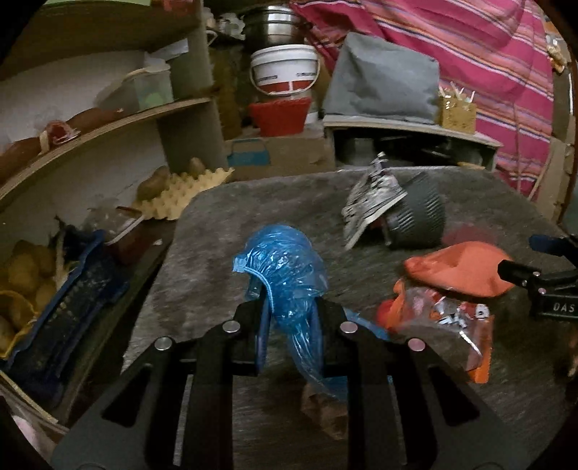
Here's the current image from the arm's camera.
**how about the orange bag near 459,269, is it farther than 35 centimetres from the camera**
no

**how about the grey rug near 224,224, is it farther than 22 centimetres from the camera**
yes

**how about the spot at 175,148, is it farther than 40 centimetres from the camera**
yes

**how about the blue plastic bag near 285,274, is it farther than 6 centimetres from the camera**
yes

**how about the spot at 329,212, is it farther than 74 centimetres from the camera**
no

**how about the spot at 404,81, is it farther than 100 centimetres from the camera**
no

